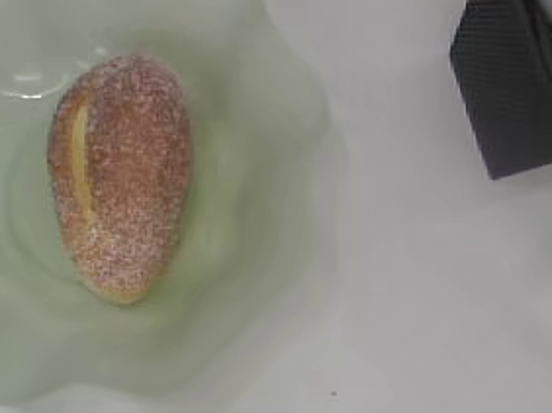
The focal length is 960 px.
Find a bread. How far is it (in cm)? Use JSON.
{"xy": [118, 149], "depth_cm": 40.8}
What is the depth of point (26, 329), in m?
0.441
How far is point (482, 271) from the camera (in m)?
0.472
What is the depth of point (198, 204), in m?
0.470
